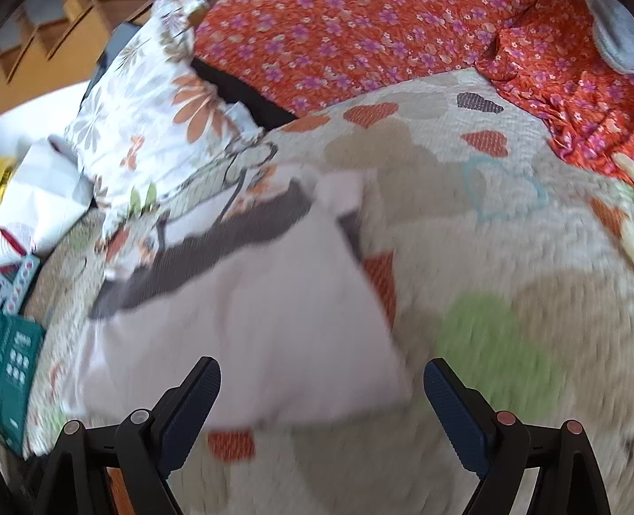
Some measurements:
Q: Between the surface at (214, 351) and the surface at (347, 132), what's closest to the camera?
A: Checking the surface at (214, 351) against the surface at (347, 132), the one with less depth is the surface at (214, 351).
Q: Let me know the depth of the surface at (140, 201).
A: Looking through the camera, the surface at (140, 201) is about 47.5 cm away.
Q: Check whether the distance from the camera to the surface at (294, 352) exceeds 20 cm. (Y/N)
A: N
